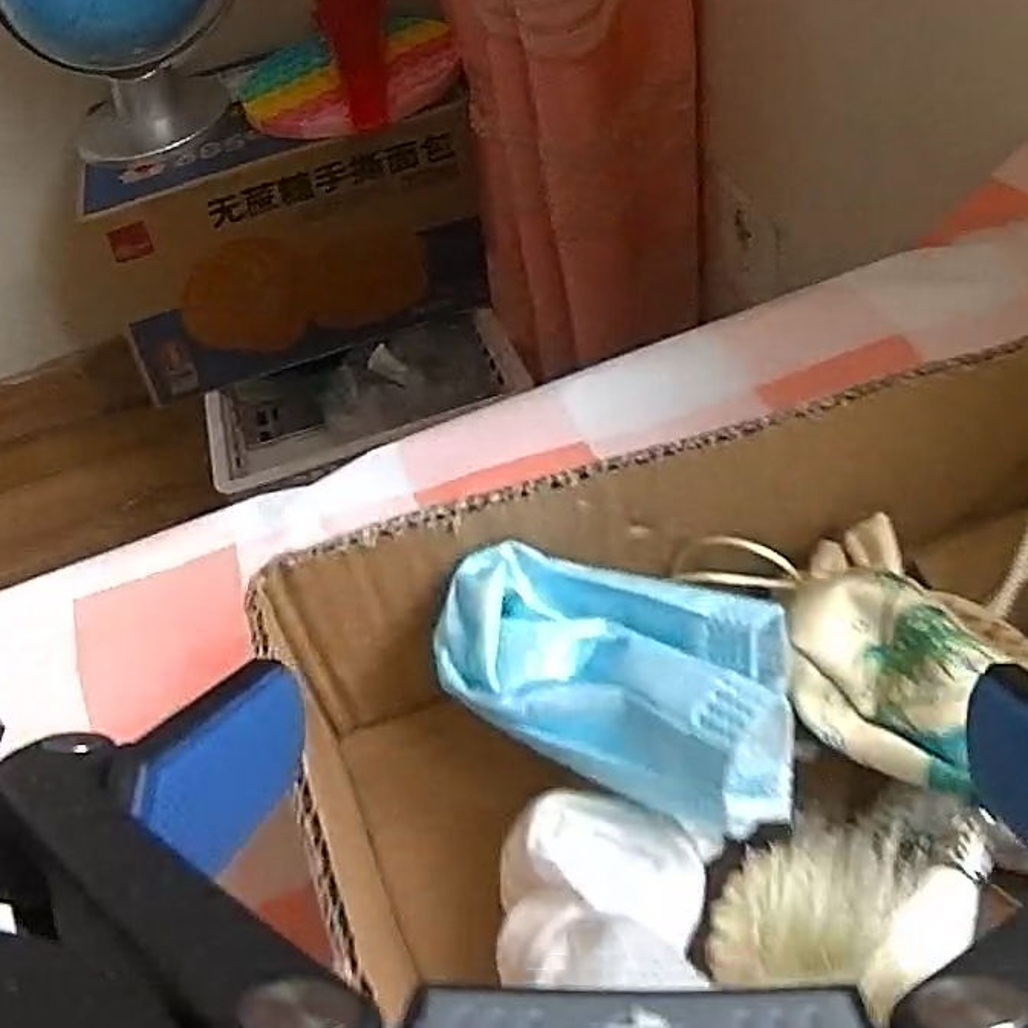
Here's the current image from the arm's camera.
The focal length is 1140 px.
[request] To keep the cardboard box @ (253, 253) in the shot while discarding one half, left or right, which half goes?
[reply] Right
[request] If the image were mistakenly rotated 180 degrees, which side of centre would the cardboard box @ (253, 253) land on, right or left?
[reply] Right
